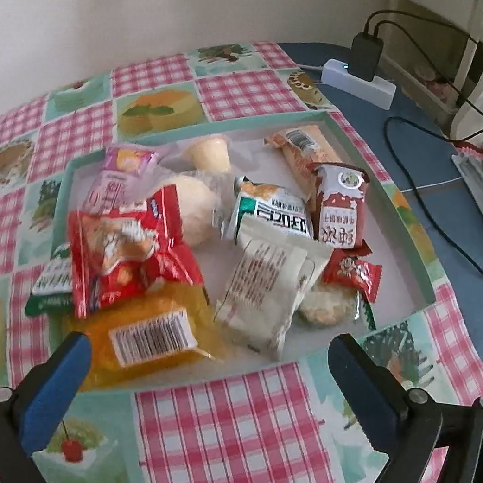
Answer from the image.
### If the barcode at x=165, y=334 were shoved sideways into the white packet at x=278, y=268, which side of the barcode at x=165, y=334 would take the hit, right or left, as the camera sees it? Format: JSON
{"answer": "right"}

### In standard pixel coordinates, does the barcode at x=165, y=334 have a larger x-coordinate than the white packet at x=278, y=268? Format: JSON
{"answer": "no"}

